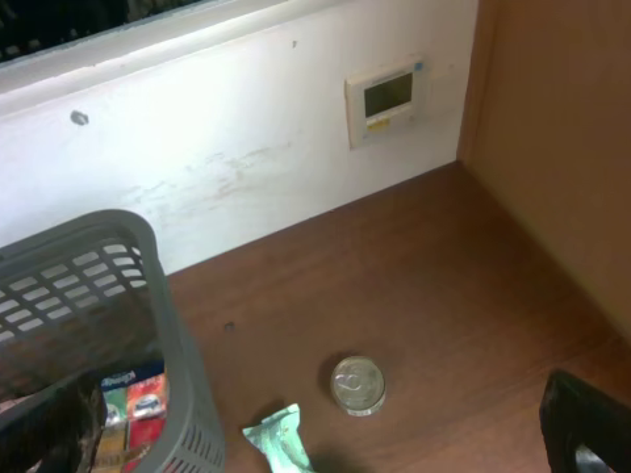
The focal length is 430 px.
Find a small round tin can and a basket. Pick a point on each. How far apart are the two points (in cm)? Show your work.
Small round tin can: pixel (358, 380), depth ~ 58.4 cm
Basket: pixel (57, 310), depth ~ 53.5 cm
Gap in the image plane ~ 39.8 cm
Depth gap = 58.4 - 53.5 = 4.9 cm
Distance = sqrt(gap in the image plane**2 + depth gap**2) = sqrt(39.8**2 + 4.9**2) = 40.1 cm
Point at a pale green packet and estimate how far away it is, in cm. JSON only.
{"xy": [275, 439], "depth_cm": 53.2}
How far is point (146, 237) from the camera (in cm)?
45.8
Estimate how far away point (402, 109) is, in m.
0.698
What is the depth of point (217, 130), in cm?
59.0
